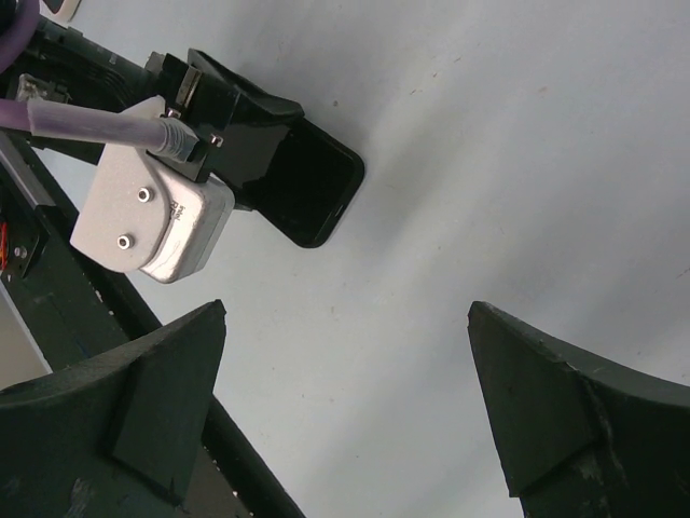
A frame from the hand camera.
Compute the depth of the surface at <134, 179> in camera coordinates. Roughly is fine. Answer: About 161 millimetres.
Compute the depth of the surface at <511, 130> in camera coordinates. Roughly is fine. Answer: About 246 millimetres.
Compute the depth of the surface at <232, 259> in camera coordinates. Roughly is fine. Answer: About 345 millimetres.
Compute the depth of the surface at <409, 453> in camera coordinates. Roughly is fine. Answer: About 279 millimetres.
Compute the depth of the surface at <315, 495> in camera coordinates. Roughly is fine. Answer: About 313 millimetres.
Compute the depth of the surface at <642, 305> in camera coordinates. Roughly is fine. Answer: About 219 millimetres.
What is the true 3D distance from the surface at <134, 179> to the surface at <232, 259>? Roughly is fine. Answer: About 186 millimetres.
